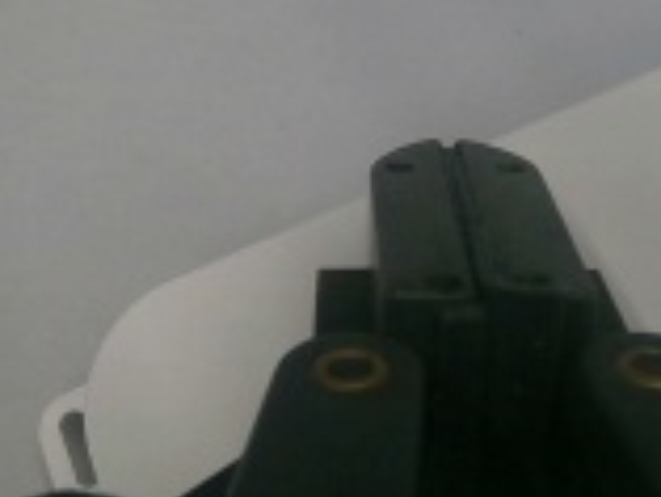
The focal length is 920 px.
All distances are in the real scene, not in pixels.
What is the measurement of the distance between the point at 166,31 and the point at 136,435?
0.08 metres

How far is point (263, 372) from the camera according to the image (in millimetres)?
113

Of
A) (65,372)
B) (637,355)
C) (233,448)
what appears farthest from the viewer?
(65,372)

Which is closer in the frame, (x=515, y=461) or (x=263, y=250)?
(x=515, y=461)

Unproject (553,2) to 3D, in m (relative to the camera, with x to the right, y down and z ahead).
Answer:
(0.040, -0.044, 0.159)

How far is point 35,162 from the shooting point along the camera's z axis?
0.15 metres

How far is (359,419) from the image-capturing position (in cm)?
6.6

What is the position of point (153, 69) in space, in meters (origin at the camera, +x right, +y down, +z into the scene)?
(-0.031, -0.031, 0.158)

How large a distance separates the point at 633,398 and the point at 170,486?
0.06 m

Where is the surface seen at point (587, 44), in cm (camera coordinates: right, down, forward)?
(4.5, -3.6, 15.7)

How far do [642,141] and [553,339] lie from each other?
0.179 ft

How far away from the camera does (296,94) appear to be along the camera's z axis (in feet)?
0.51

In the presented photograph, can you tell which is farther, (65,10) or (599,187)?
(65,10)

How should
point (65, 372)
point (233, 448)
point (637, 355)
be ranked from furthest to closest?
point (65, 372), point (233, 448), point (637, 355)

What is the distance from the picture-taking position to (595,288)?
0.268ft

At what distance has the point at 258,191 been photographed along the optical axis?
0.15 meters

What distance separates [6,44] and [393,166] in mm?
93

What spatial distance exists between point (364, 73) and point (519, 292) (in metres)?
0.09

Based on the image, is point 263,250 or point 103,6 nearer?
point 263,250

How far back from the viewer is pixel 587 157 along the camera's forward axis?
0.391 ft

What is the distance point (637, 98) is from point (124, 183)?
83 millimetres

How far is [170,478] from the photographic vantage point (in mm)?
111

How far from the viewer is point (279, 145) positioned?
154 mm
